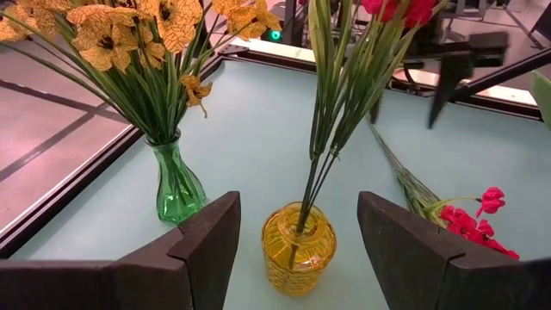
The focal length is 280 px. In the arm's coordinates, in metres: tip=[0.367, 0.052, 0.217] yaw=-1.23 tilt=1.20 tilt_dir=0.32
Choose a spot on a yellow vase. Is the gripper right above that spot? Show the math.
Yellow vase: pixel (294, 274)
Spot straight below the gripper: below the picture
Error right in the picture ≈ 0.010 m
Error up in the picture ≈ 0.050 m
Picture right, in the arm's axes = (cos(yaw), sin(yaw)) = (cos(-1.23), sin(-1.23)) = (0.334, -0.942)
Picture up, in the arm's axes = (-sin(yaw), cos(yaw)) = (0.942, 0.334)
Move = error right × picture right + error up × picture up = 0.010 × (0.334, -0.942) + 0.050 × (0.942, 0.334) = (0.050, 0.007) m
Target = tip + move = (0.367, 0.052) + (0.050, 0.007) = (0.417, 0.059) m
Distance to move = √(0.050² + 0.007²) = 0.050 m
Lined up (within 0.02 m)? 0.050 ≥ 0.02, so no
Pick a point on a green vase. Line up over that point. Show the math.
Green vase: pixel (181, 192)
Spot straight below the gripper: below the picture
Error right in the picture ≈ -0.120 m
Error up in the picture ≈ 0.156 m
Picture right, in the arm's axes = (cos(yaw), sin(yaw)) = (cos(-1.23), sin(-1.23)) = (0.334, -0.942)
Picture up, in the arm's axes = (-sin(yaw), cos(yaw)) = (0.942, 0.334)
Move = error right × picture right + error up × picture up = -0.120 × (0.334, -0.942) + 0.156 × (0.942, 0.334) = (0.107, 0.165) m
Target = tip + move = (0.367, 0.052) + (0.107, 0.165) = (0.474, 0.217) m
Distance to move = √(0.107² + 0.165²) = 0.197 m
Lined up before moving (within 0.02 m)? 0.197 ≥ 0.02, so no
